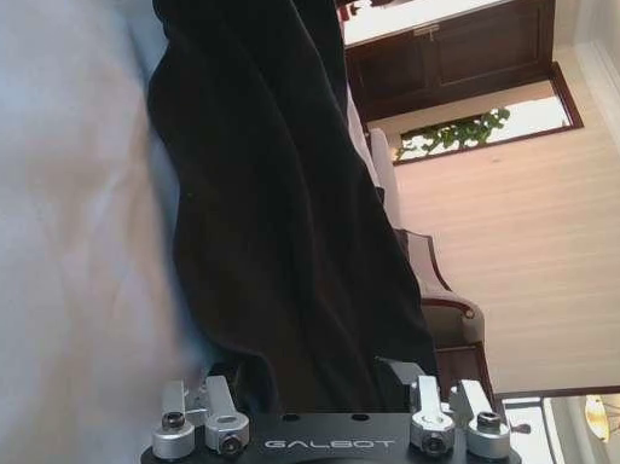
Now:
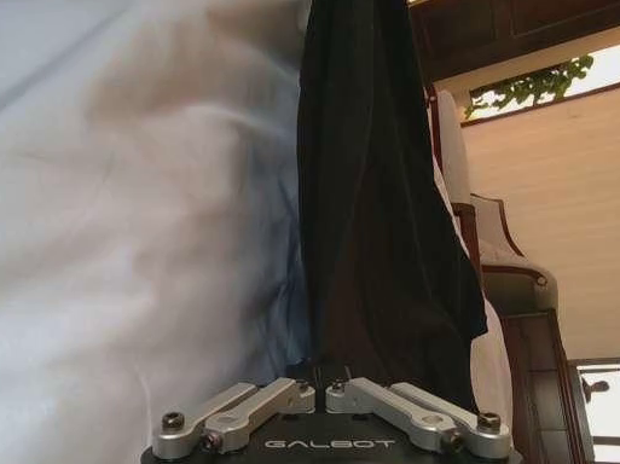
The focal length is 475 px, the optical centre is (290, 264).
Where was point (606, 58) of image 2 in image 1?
[520, 112]
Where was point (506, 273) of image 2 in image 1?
[437, 306]
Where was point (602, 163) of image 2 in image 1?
[521, 205]
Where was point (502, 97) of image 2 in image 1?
[430, 141]
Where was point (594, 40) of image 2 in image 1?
[510, 94]
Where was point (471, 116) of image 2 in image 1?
[402, 157]
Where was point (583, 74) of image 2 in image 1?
[501, 125]
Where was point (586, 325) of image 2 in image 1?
[510, 359]
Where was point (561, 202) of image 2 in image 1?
[485, 240]
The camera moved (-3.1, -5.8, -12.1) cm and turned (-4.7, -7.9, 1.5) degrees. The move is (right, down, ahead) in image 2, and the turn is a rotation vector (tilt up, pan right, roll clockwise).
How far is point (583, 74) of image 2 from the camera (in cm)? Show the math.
Match in image 1: (501, 125)
Lens distortion: small
Without the rotation = (501, 125) rotated by (4.7, 7.9, -1.5) degrees = (588, 62)
Parallax in y = 62 - 74 = -12 px
Pixels from centre = 62 - 264 = -202 px
Depth = (focal length * move down - pixels from centre * move ahead) / parallax = (475 * (-5.8) - (-202) * (-12.1)) / (-12) = (-2755 - 2444.2) / (-12) = -5199.2 / (-12) = 433.3 cm
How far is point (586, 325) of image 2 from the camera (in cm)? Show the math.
Match in image 1: (510, 359)
Lens distortion: small
Without the rotation = (510, 359) rotated by (4.7, 7.9, -1.5) degrees = (594, 318)
Parallax in x = 594 - 586 = 8 px, too small to triangulate
Estimated depth ≈ 331.5 cm
